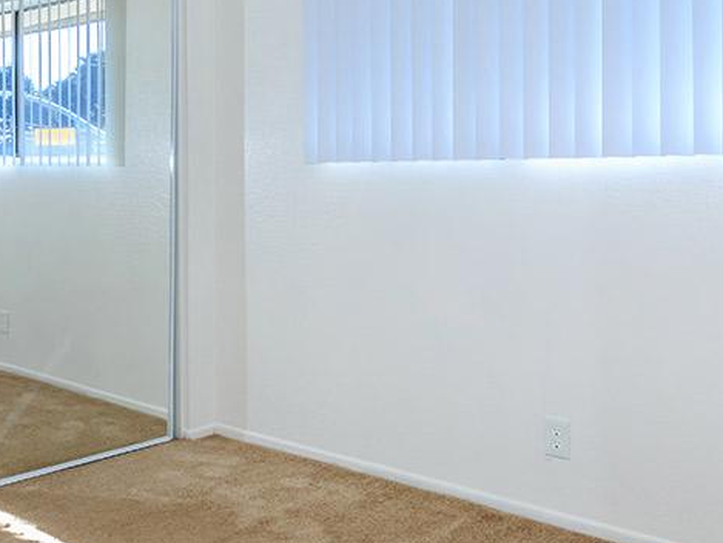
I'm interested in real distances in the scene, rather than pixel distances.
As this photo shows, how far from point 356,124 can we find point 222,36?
35.7 inches

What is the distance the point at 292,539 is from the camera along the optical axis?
10.5 feet

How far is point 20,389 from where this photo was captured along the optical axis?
3.58 metres

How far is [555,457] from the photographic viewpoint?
11.3 ft

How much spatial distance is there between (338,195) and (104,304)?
3.50 feet

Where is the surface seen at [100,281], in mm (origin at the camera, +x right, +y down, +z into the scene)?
(-1079, 42, 3847)

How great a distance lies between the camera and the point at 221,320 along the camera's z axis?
4.40 meters

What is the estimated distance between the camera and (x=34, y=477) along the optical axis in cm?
366

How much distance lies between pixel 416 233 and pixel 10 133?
158 centimetres

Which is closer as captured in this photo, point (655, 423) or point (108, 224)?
point (655, 423)

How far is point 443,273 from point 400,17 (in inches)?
38.4

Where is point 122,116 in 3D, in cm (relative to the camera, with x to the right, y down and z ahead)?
(-99, -64, 384)

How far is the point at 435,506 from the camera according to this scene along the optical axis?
357 cm

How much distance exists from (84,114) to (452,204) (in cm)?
147

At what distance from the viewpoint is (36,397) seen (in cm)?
366

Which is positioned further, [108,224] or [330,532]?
[108,224]

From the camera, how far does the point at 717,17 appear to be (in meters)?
2.97

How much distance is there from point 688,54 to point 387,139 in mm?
1117

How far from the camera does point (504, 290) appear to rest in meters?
3.50

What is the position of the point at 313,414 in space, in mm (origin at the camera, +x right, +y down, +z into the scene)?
(-217, 589, 4086)
